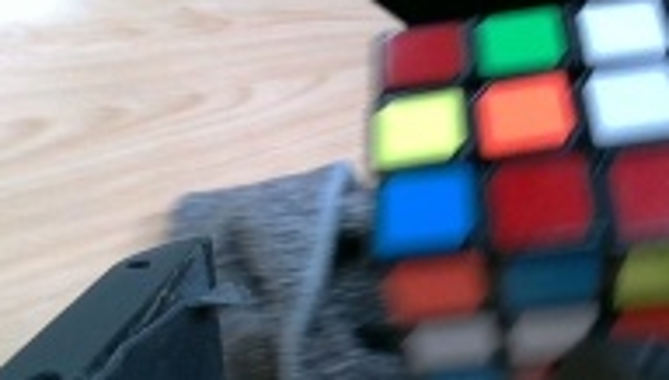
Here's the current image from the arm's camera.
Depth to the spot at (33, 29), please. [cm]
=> 37.7
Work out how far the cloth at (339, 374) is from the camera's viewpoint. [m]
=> 0.200
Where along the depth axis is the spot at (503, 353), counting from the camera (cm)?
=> 14.7
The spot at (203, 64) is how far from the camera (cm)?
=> 41.4
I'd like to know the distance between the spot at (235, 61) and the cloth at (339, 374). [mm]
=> 265
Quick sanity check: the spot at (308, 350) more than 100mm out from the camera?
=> Yes
